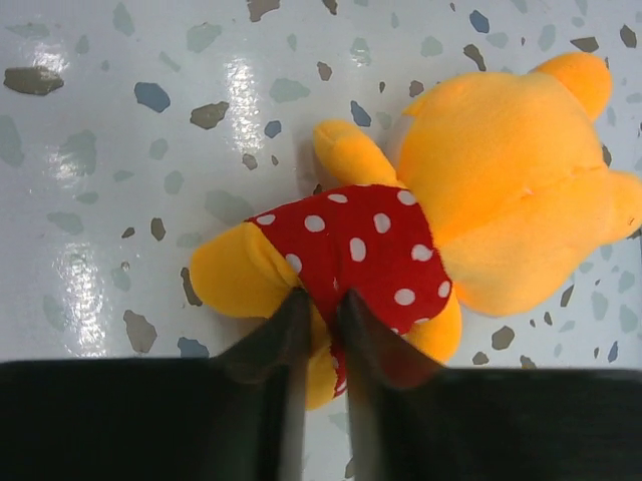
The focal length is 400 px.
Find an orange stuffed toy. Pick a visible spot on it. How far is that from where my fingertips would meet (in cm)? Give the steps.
Where the fingertips would meet: at (325, 294), depth ≈ 14.9 cm
Orange stuffed toy: at (494, 194), depth ≈ 15.7 cm
Ahead = object depth − fingertip depth = 15.7 − 14.9 = 0.8 cm
Right of the fingertips ≈ 6.7 cm
Down from the fingertips ≈ -3.9 cm
Distance = √(ahead² + right² + down²) = √(0.8² + 6.7² + (-3.9)²) = 7.8 cm
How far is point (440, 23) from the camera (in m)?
0.230
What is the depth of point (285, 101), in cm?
20.0
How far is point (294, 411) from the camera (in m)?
0.078
